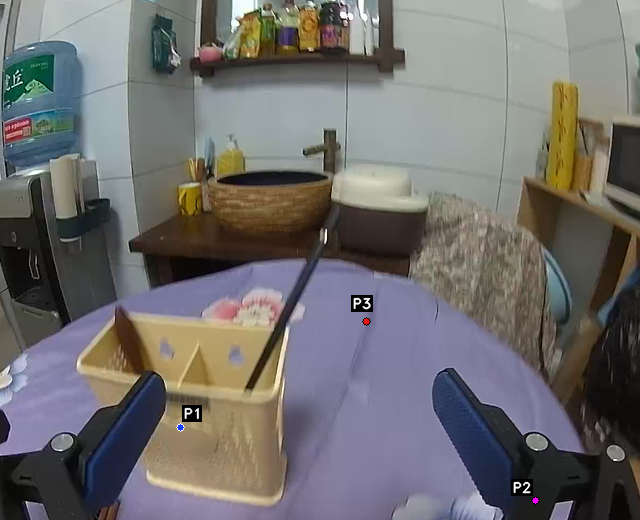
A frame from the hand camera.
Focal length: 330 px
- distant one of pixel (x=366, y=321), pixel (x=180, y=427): Pixel (x=366, y=321).
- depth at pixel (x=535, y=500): 42 mm.
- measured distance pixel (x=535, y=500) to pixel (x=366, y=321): 467 mm.
